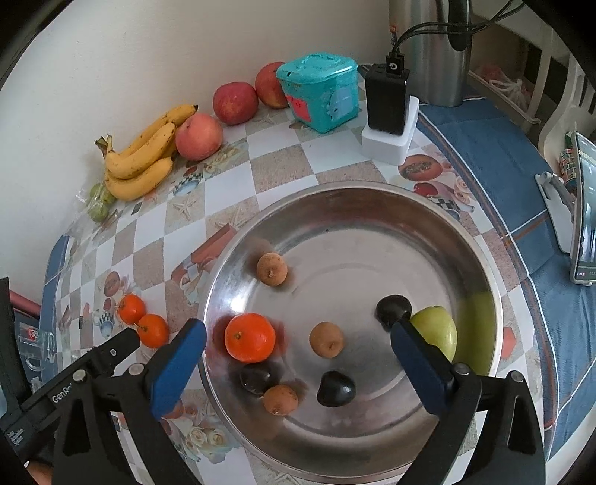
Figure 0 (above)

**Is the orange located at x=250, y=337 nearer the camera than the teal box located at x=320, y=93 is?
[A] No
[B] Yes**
B

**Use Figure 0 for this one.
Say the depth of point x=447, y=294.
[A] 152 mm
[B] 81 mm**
A

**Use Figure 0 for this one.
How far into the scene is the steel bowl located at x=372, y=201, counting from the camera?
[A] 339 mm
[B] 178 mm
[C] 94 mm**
B

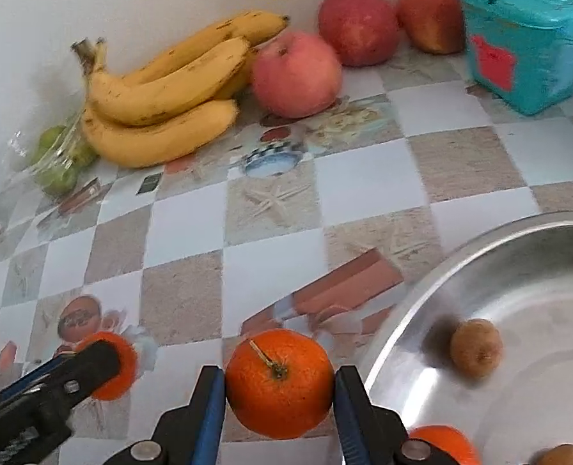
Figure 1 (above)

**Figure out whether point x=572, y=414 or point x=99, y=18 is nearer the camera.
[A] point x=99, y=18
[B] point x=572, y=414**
B

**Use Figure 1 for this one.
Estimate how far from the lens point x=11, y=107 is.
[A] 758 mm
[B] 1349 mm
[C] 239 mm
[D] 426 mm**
D

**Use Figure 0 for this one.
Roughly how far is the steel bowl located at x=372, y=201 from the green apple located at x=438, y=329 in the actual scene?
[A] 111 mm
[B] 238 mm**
A

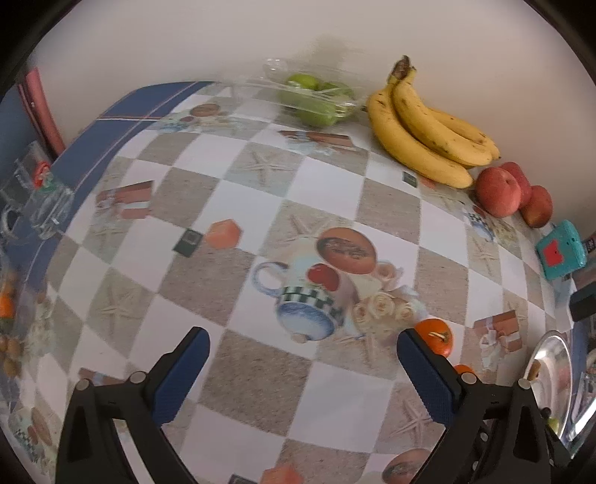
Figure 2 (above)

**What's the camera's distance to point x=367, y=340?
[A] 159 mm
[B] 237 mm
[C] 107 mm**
A

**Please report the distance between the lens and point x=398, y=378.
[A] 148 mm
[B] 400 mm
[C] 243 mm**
A

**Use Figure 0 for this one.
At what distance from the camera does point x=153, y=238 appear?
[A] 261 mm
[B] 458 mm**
A

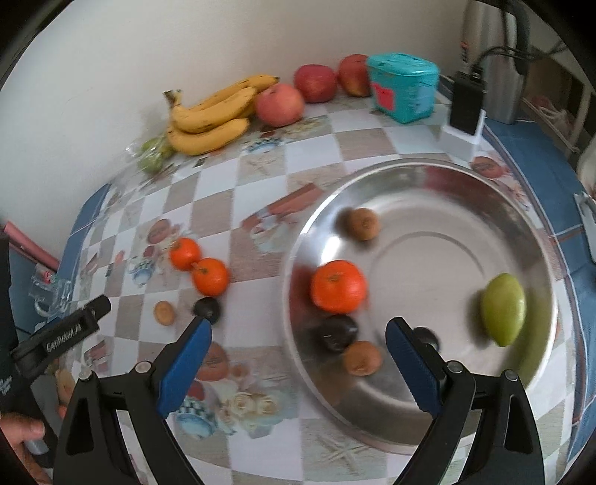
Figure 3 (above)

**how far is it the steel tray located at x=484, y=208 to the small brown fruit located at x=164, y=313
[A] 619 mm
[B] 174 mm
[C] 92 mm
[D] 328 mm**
D

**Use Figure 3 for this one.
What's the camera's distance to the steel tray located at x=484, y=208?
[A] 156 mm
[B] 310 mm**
A

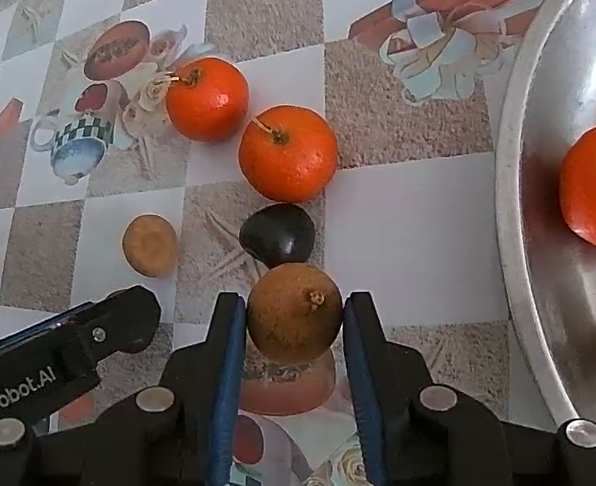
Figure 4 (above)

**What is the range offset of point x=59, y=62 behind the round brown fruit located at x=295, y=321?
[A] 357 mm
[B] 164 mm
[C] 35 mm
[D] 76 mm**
B

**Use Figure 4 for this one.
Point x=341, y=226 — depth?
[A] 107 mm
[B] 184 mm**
B

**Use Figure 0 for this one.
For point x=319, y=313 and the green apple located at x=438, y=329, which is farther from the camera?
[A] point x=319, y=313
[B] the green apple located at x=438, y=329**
A

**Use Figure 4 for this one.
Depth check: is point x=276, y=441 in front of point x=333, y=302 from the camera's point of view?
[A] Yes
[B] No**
B

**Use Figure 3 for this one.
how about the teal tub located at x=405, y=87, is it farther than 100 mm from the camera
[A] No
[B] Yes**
B

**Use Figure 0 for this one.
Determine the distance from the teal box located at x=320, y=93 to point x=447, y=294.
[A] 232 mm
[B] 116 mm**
A

